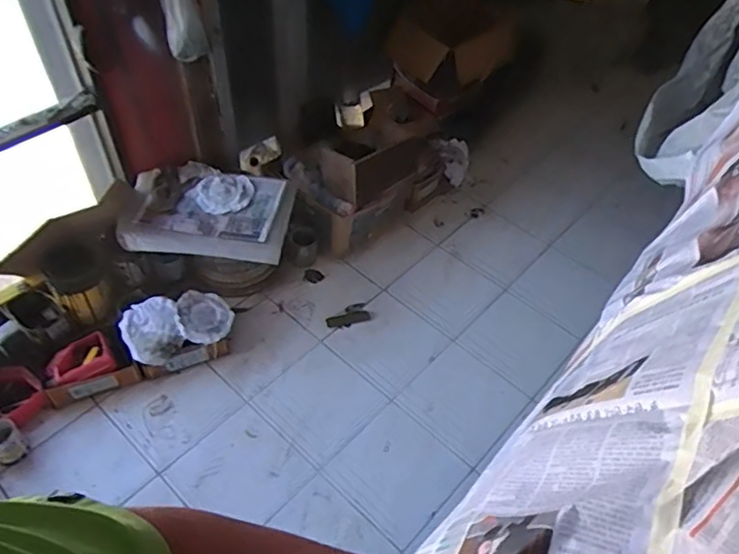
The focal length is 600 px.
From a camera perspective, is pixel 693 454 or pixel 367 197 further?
pixel 367 197

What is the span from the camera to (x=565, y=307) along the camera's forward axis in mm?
1972

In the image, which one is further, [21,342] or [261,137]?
[261,137]

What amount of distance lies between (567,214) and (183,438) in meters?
1.654

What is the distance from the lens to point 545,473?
582mm

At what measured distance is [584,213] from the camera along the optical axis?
2385mm

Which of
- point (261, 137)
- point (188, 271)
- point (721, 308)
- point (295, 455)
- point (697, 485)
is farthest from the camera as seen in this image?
point (261, 137)

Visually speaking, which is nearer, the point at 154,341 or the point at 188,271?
the point at 154,341

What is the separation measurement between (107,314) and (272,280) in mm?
541

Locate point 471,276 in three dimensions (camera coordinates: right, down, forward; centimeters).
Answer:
(36.3, -0.2, 213.0)

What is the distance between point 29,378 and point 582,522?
5.679ft

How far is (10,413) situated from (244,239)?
0.855 meters

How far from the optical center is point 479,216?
7.781 feet

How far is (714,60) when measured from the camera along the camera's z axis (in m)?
1.821

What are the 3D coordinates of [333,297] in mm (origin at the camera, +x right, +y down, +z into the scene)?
(-121, 70, 2034)

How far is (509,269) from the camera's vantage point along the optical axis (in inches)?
83.76

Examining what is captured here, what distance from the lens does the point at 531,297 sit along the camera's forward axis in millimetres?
2021

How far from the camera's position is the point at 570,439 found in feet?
1.970

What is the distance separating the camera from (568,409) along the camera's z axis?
2.146ft

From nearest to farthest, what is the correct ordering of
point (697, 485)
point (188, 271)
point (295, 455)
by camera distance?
point (697, 485) < point (295, 455) < point (188, 271)

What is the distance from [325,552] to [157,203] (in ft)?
5.130

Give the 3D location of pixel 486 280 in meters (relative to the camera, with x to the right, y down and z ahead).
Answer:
(0.410, 0.011, 2.101)

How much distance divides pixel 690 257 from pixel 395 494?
1106 millimetres
